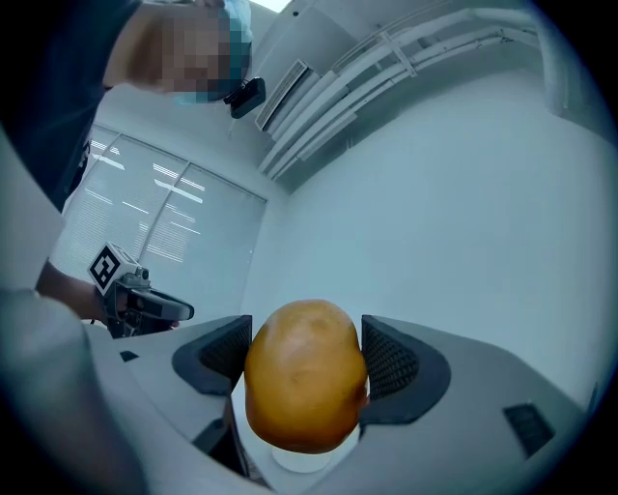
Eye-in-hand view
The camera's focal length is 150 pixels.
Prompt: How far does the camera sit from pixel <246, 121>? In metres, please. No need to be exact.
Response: 1.92 metres

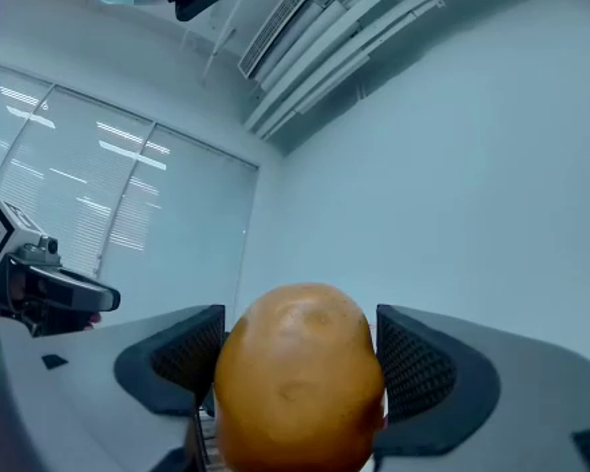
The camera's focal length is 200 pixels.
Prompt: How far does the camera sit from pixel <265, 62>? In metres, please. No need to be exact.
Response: 1.41 metres

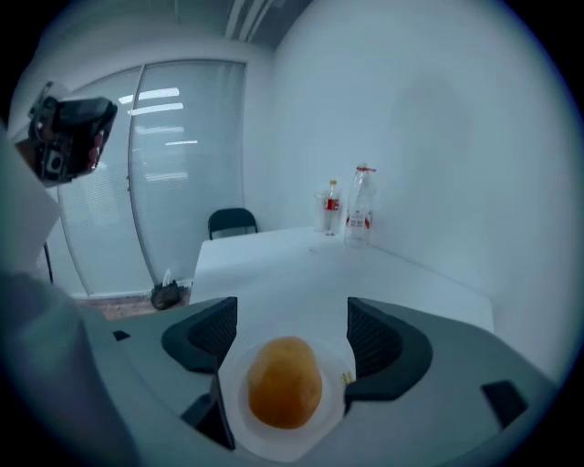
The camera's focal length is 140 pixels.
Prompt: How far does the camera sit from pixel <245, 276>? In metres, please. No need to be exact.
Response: 0.34 metres

